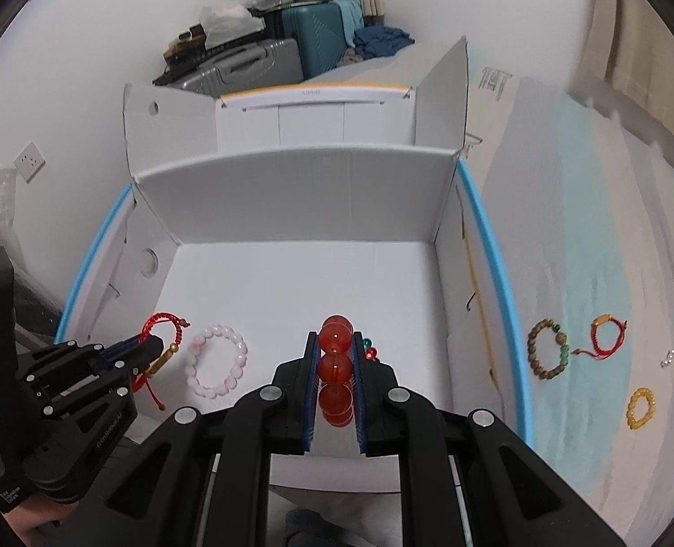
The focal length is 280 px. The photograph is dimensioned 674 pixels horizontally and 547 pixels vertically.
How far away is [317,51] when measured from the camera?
0.728m

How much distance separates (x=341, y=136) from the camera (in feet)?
1.359

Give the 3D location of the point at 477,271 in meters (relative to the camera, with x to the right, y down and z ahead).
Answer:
(0.097, -0.001, 0.173)

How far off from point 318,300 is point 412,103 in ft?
1.161

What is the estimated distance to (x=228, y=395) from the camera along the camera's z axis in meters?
0.227

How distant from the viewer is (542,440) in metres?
0.171

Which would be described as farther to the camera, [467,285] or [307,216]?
[307,216]

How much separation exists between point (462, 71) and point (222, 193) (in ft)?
0.863

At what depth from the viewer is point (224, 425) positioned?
0.065 metres

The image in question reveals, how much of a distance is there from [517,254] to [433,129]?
0.608 feet

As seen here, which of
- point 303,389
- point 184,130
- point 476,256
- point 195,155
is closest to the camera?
point 303,389

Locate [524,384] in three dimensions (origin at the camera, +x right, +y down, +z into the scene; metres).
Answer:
(0.095, 0.057, 0.107)

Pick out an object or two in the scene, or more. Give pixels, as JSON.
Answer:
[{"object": "multicoloured bead bracelet", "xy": [369, 347]}, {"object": "red cord bracelet", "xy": [163, 325]}, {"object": "red bead bracelet", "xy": [336, 367]}, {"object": "yellow bead bracelet", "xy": [642, 408]}, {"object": "striped bedsheet", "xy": [598, 251]}, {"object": "brown bead bracelet", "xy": [549, 356]}]

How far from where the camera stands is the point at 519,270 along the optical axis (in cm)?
27.2

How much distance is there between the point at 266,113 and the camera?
400 mm

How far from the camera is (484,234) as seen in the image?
0.162 m

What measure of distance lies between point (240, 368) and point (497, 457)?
0.783 ft

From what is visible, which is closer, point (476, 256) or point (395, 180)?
point (476, 256)
